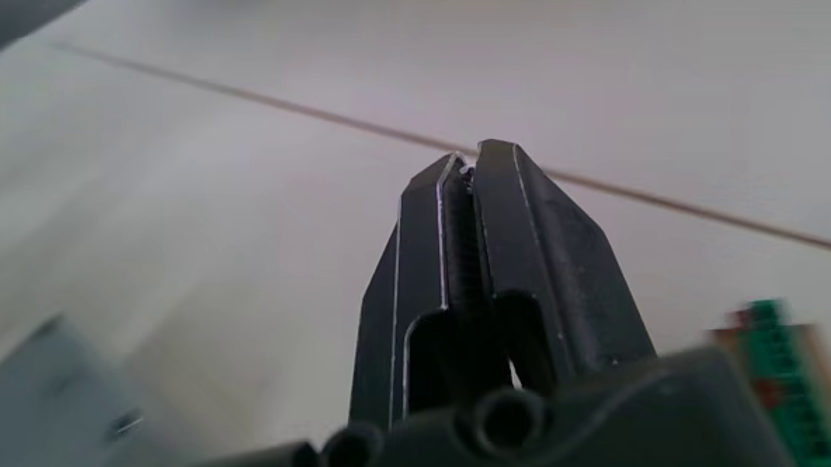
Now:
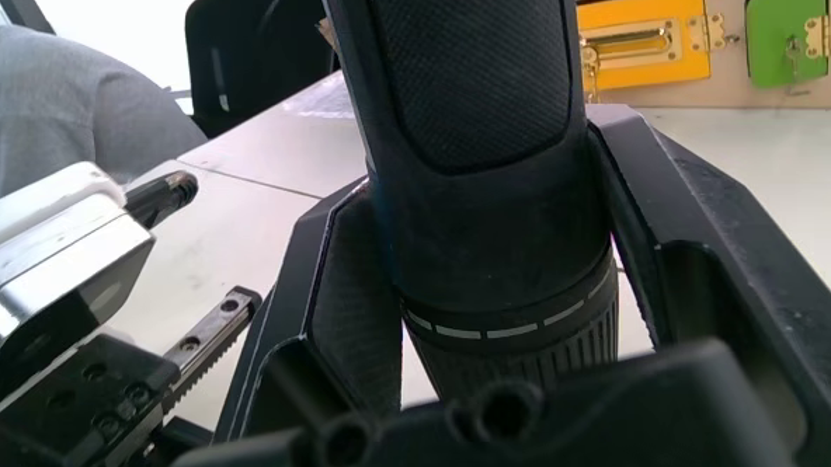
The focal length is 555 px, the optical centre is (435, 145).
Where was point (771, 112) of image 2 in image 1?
out of view
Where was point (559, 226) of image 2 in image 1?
moved
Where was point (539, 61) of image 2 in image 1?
moved
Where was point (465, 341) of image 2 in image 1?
moved
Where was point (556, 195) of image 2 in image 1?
moved
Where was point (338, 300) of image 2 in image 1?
on the gripper
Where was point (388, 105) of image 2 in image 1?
moved
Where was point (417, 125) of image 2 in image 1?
moved
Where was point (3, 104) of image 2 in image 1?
out of view
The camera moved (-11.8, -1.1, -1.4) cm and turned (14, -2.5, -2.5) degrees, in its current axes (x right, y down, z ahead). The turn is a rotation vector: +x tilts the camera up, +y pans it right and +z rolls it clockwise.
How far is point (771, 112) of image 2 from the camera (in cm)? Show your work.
Match in image 1: out of view, so can't triangulate
Depth by eye ≈ 39.9 cm
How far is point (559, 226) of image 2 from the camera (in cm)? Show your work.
Match in image 1: it moved, so can't triangulate
Depth by eye ≈ 7.5 cm
